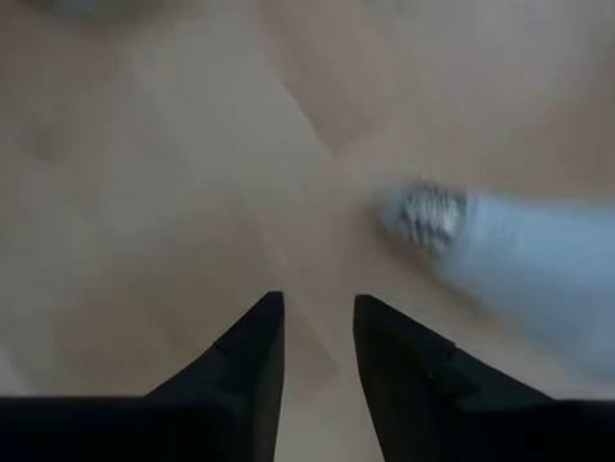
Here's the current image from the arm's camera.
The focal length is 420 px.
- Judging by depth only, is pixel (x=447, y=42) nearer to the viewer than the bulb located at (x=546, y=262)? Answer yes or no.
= no
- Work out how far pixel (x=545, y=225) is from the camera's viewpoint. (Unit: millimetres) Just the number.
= 150
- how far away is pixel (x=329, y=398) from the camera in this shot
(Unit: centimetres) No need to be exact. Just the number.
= 16
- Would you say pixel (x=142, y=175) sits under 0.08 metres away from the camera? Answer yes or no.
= no
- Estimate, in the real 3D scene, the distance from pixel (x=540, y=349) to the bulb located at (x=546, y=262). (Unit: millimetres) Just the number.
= 59
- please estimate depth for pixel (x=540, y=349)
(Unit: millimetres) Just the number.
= 186
